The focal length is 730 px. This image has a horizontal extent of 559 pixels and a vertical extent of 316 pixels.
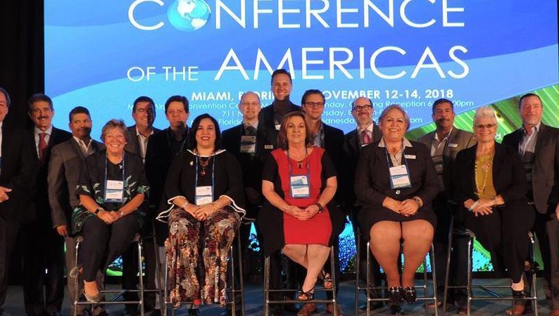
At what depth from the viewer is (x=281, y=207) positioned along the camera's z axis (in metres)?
4.53

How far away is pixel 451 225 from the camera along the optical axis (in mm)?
4677

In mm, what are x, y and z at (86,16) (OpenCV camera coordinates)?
(-1694, -1245, 6373)

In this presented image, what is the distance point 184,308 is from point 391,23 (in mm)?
3046

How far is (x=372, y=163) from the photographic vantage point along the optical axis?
4663 millimetres

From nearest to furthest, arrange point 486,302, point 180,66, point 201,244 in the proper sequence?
1. point 201,244
2. point 486,302
3. point 180,66

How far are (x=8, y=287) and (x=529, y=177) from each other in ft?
14.8

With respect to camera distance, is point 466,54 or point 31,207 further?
point 466,54

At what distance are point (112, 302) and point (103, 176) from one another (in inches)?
31.5

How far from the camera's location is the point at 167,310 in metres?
5.19

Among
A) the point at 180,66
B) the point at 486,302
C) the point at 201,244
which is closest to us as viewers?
the point at 201,244

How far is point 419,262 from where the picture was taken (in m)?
4.53

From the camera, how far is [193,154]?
15.4 feet

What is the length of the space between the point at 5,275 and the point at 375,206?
2395mm

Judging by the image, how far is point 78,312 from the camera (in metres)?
4.74

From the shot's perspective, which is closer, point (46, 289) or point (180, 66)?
point (46, 289)

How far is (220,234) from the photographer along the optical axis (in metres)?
4.43

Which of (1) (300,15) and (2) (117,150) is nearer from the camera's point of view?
(2) (117,150)

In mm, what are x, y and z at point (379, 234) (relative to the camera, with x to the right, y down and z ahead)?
(622, 472, 4504)

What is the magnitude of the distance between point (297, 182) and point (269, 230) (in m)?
0.35

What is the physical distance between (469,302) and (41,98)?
121 inches

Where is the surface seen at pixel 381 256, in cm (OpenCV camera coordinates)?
(64, 62, 454)

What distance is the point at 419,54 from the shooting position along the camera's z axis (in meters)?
6.38
